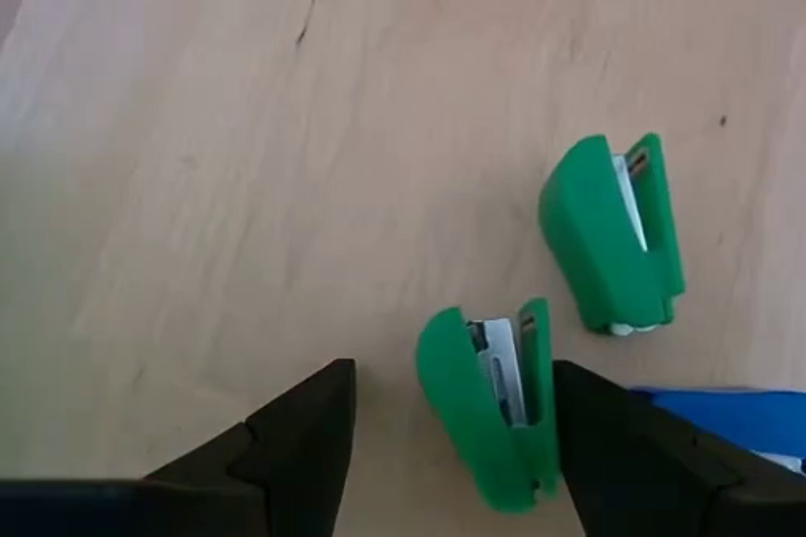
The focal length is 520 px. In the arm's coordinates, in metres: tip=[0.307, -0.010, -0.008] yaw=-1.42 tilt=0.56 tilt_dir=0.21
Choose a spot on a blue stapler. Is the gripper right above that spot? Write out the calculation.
Blue stapler: pixel (765, 429)
Going straight down, the gripper lands at: (450, 382)
Error right in the image: about 0.056 m
Error up in the image: about -0.010 m
Image right, in the arm's axes = (cos(yaw), sin(yaw)) = (cos(-1.42), sin(-1.42)) = (0.150, -0.989)
Image up, in the arm's axes = (-sin(yaw), cos(yaw)) = (0.989, 0.150)
Move = error right * image right + error up * image up = 0.056 * (0.150, -0.989) + (-0.010) * (0.989, 0.150) = (-0.001, -0.057) m
Target = tip + move = (0.307, -0.010) + (-0.001, -0.057) = (0.306, -0.067) m
Distance to move = sqrt((-0.001)^2 + (-0.057)^2) = 0.057 m
Lined up (within 0.02 m)? 0.057 >= 0.02, so no
